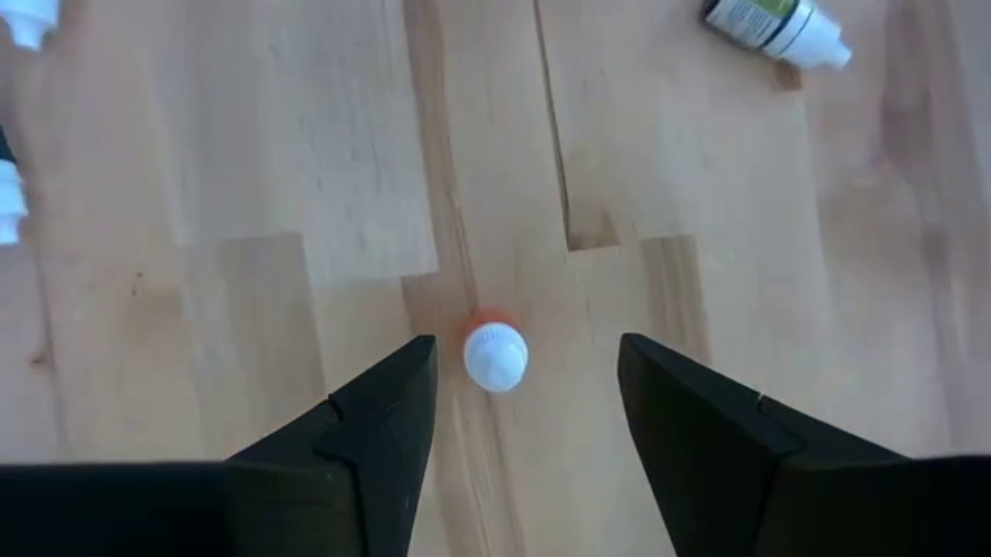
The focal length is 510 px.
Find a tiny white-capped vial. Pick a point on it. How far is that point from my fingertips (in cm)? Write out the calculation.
Where the fingertips would meet: pixel (540, 361), depth: about 10.9 cm
Tiny white-capped vial: pixel (496, 355), depth: about 12.8 cm
Ahead = object depth - fingertip depth = 12.8 - 10.9 = 1.9 cm
Right of the fingertips: about -0.9 cm
Down from the fingertips: about 0.2 cm
Total distance = sqrt(ahead^2 + right^2 + down^2) = sqrt(1.9^2 + (-0.9)^2 + 0.2^2) = 2.1 cm
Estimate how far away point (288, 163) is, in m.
0.167
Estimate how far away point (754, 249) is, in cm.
17.1
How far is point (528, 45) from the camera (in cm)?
16.8
